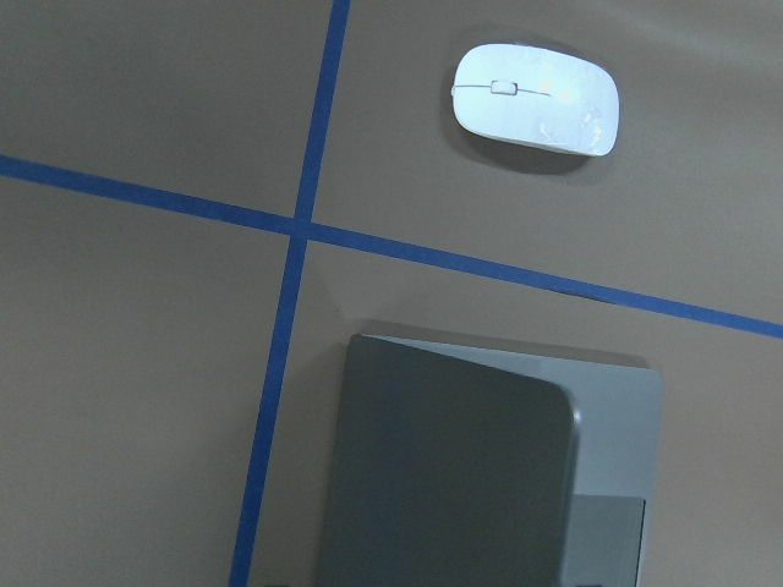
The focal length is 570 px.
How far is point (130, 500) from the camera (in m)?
0.295
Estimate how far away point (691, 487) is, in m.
0.388
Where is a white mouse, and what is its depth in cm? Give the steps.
Location: (523, 94)
Opposite edges: (455, 80), (618, 114)
Size in the image = sqrt((618 - 455)^2 + (114 - 80)^2) = 167 px
Real size ≈ 10.6 cm
Depth = focal length * real size / size in the image = 570 * 10.6 / 167 = 36.2 cm
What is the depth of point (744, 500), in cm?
40.1
